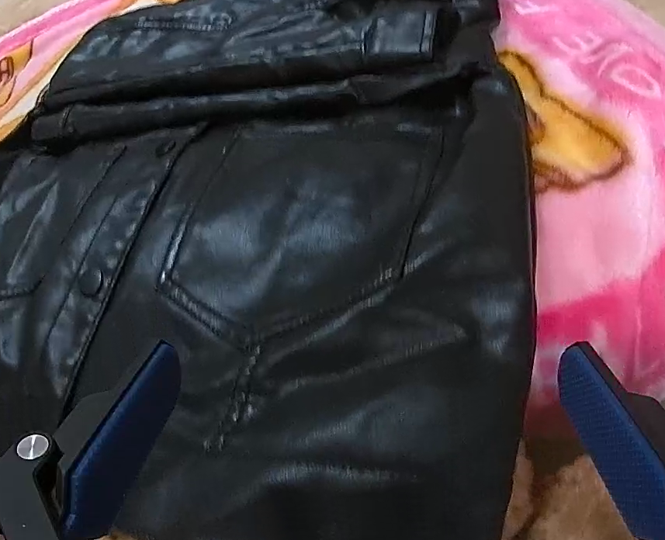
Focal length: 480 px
Operator: which one is more distant the point at (247, 430) or the point at (202, 166)
(A) the point at (202, 166) (B) the point at (247, 430)
Robot: A
Operator: Can you tell if the point at (91, 179) is more than 180mm away from the camera?
(A) No (B) Yes
Robot: B
Operator: Depth to the point at (116, 366), please.
(A) 215mm (B) 126mm
Robot: A
Operator: Please tell me the depth of the point at (140, 298) as seen from the camera.
(A) 115mm (B) 235mm (C) 480mm (D) 56mm
Robot: B
Operator: how far the point at (261, 488) from the point at (202, 166)
(A) 203mm (B) 397mm
Robot: A
